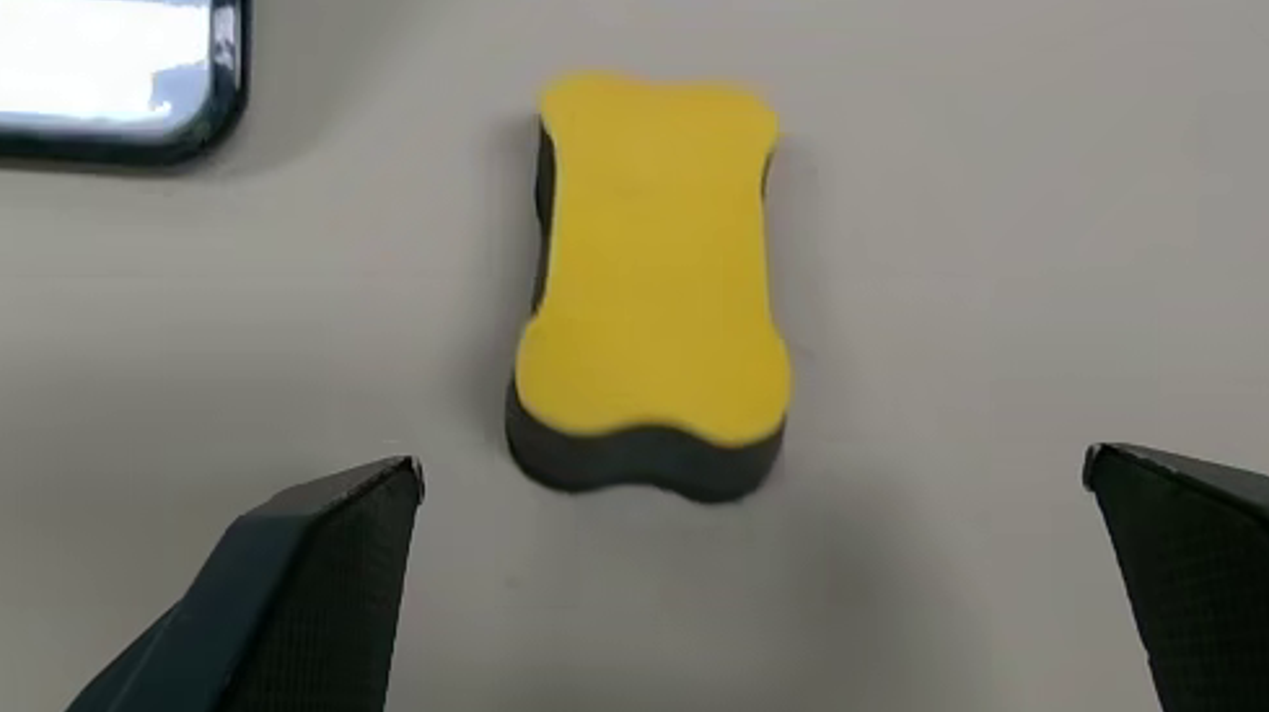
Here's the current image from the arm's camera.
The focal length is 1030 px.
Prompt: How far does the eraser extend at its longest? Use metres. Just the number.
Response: 0.056

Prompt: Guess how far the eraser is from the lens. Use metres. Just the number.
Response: 0.129

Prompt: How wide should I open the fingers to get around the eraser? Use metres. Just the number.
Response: 0.030

